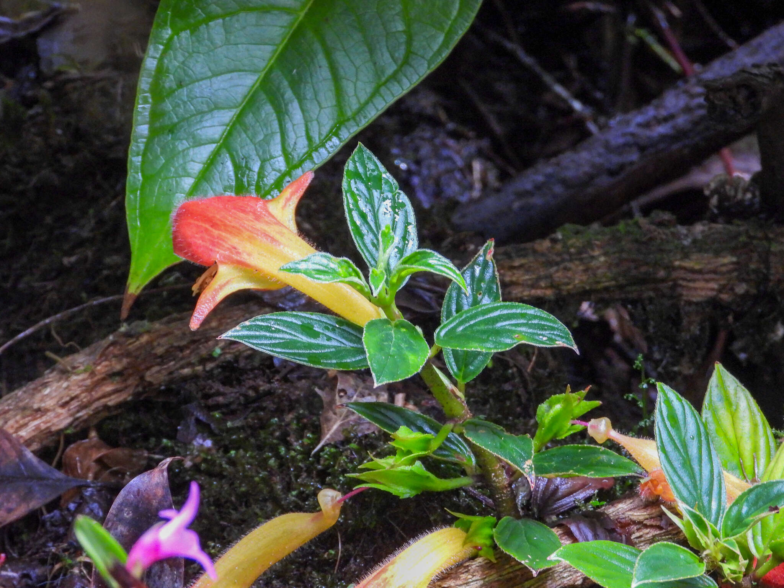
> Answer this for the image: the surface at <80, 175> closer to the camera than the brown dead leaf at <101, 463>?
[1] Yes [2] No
[2] No
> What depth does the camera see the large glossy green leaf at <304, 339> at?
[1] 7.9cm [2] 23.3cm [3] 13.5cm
[2] 23.3cm
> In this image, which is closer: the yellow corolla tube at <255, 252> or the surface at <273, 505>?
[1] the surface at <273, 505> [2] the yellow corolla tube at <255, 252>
[2] the yellow corolla tube at <255, 252>
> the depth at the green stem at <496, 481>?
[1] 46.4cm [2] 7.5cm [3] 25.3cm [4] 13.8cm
[3] 25.3cm
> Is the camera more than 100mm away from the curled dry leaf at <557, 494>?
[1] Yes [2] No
[1] Yes
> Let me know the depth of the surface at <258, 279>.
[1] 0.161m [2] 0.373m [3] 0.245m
[3] 0.245m
